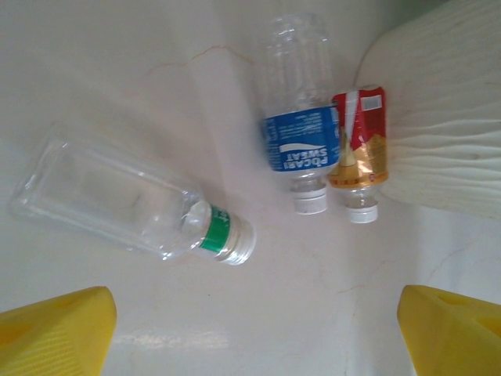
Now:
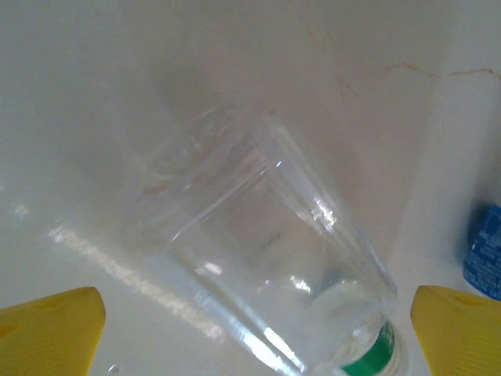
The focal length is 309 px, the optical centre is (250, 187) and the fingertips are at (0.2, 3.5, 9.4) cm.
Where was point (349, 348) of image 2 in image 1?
[189, 232]
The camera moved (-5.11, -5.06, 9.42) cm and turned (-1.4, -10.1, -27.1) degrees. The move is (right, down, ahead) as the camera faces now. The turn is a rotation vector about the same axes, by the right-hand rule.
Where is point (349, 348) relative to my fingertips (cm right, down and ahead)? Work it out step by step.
Match in image 1: (189, 232)
Lens distortion: small
Corrected for the turn = (189, 232) rotated by (1.4, 10.1, 27.1) degrees = (231, 204)
Parallax in y = 204 - 348 = -144 px
Pixels from centre = 204 - 187 = 17 px
Depth = (focal length * move down - pixels from centre * move ahead) / parallax = (309 * (-5.06) - 17 * 9.42) / (-144) = (-1563.54 - 160.14) / (-144) = -1723.68 / (-144) = 12.0 cm
Right of the camera = (x - centre x) * depth / focal length = (349 - 250) * 12.0 / 309 = 3.8 cm
Down from the camera = (y - centre y) * depth / focal length = (348 - 187) * 12.0 / 309 = 6.3 cm
From the fingertips = (right, down, depth) - fingertips = (3.8, 6.3, 12.0) - (0.2, 3.5, 9.4) = (3.6, 2.8, 2.6) cm
Between the fingers? no
